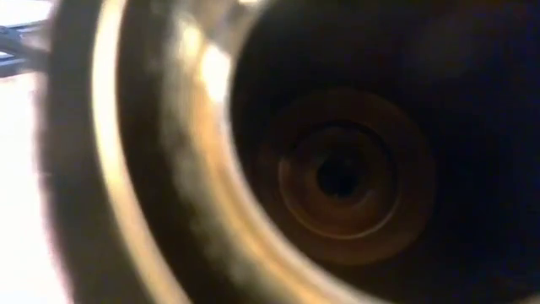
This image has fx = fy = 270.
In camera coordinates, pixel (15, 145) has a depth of 336 millimetres.
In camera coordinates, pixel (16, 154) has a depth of 331 millimetres.
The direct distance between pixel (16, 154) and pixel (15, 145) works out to 13 millimetres.
